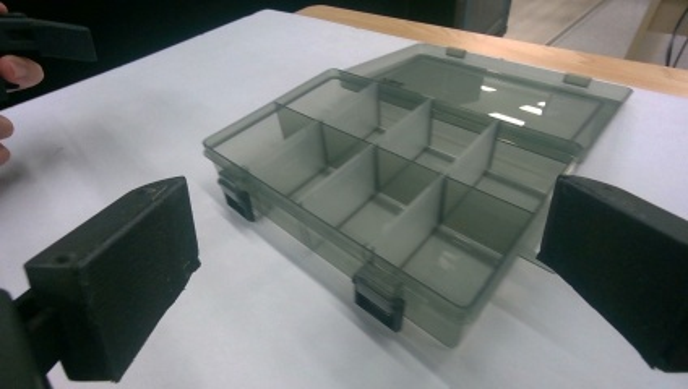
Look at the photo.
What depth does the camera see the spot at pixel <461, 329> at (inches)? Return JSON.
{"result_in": 6}
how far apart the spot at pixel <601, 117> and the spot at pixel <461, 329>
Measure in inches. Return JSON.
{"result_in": 9}
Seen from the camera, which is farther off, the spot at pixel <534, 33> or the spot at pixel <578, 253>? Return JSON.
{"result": "spot at pixel <534, 33>"}
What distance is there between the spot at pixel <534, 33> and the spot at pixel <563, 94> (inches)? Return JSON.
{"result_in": 84}
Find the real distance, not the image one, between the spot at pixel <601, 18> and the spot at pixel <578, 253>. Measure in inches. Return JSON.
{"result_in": 106}
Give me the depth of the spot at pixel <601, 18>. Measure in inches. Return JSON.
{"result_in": 81}
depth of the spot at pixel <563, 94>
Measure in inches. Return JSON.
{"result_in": 12}
